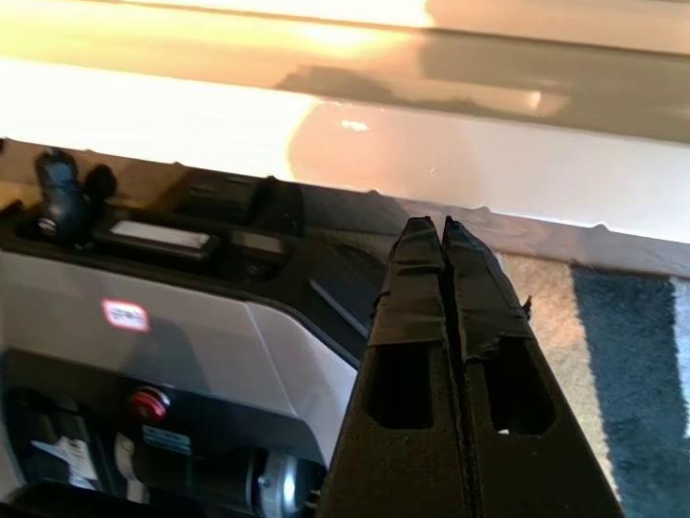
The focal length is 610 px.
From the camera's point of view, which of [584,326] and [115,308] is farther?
[584,326]

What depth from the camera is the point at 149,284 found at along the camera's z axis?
1.300 feet

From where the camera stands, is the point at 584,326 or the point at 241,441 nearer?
the point at 241,441

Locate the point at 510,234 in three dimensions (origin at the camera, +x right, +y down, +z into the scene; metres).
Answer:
(0.161, -0.024, 0.579)

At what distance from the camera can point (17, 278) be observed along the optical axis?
1.405ft

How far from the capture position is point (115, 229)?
434 millimetres

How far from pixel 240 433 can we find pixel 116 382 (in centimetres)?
10.2

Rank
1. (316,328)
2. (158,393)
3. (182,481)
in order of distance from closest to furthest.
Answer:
(316,328), (158,393), (182,481)

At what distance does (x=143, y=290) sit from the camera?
1.312 feet

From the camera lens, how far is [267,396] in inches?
16.51

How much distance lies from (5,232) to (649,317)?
21.94 inches

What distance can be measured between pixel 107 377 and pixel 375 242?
286mm

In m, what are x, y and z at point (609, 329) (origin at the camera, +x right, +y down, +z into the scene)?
(0.268, 0.071, 0.593)

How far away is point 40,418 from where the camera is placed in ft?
1.89

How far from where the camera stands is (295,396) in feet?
1.34

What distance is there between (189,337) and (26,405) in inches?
9.84

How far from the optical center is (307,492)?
571 mm

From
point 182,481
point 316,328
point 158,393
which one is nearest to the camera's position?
point 316,328

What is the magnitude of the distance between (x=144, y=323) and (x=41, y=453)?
29.1cm

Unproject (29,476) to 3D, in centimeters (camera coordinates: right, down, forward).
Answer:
(-30.7, 21.2, 60.0)

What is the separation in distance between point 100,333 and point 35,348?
0.237 ft

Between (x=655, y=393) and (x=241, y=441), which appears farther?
(x=655, y=393)

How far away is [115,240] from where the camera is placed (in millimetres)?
423
